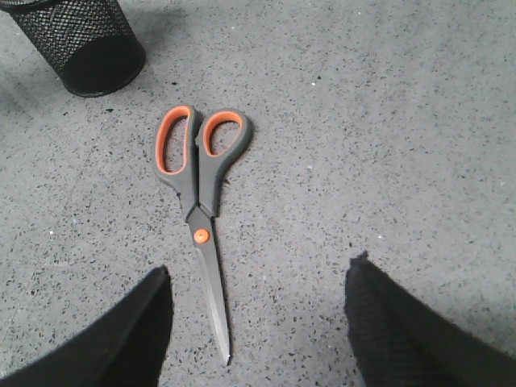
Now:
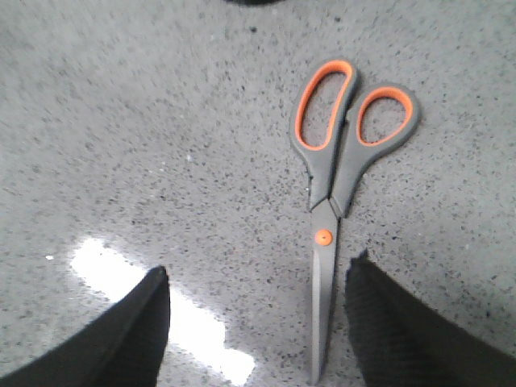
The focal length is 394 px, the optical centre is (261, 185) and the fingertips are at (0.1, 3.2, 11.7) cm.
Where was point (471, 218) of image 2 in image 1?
[313, 180]
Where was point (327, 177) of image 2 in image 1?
[192, 189]
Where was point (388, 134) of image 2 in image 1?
[230, 143]
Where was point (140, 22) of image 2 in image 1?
[14, 134]
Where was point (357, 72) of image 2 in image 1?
[196, 110]
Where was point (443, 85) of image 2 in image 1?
[264, 101]
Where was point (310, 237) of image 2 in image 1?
[193, 242]
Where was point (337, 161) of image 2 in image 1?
[198, 177]
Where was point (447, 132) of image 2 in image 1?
[276, 130]
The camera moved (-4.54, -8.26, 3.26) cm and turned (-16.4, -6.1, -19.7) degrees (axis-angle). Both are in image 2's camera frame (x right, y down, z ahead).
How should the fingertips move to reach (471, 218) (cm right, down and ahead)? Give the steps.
In image 1: (313, 180)
Lens distortion: small
With the camera's turn undone = (313, 180) rotated by (16.4, 6.1, 19.7) degrees = (377, 91)
Shift in y = 91 - 218 = -127 px
Pixels from centre = 91 - 185 = -94 px
Depth = (focal length · move down - pixels from centre · move ahead) / shift = (394 · (-8.26) - (-94) · 3.26) / (-127) = (-3254.44 - (-306.44)) / (-127) = -2948 / (-127) = 23.2 cm
Right of the camera = (x - centre x) · depth / focal length = (471 - 261) · 23.2 / 394 = 12.4 cm
Down from the camera = (y - centre y) · depth / focal length = (218 - 185) · 23.2 / 394 = 1.9 cm
From the fingertips = (right, down, depth) - fingertips = (12.4, 1.9, 23.2) - (0.1, 3.2, 11.7) = (12.3, -1.3, 11.5) cm
Would closing now pinch that exact spot? no
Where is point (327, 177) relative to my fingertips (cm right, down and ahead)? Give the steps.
In image 1: (192, 189)
Lens distortion: small
With the camera's turn undone = (192, 189) rotated by (16.4, 6.1, 19.7) degrees = (254, 59)
Shift in y = 59 - 177 = -118 px
Pixels from centre = 59 - 185 = -126 px
Depth = (focal length · move down - pixels from centre · move ahead) / shift = (394 · (-8.26) - (-126) · 3.26) / (-118) = (-3254.44 - (-410.76)) / (-118) = -2843.68 / (-118) = 24.1 cm
Right of the camera = (x - centre x) · depth / focal length = (327 - 261) · 24.1 / 394 = 4.0 cm
Down from the camera = (y - centre y) · depth / focal length = (177 - 185) · 24.1 / 394 = -0.5 cm
From the fingertips = (right, down, depth) - fingertips = (4.0, -0.5, 24.1) - (0.1, 3.2, 11.7) = (3.9, -3.7, 12.4) cm
Would closing now pinch that exact spot? no
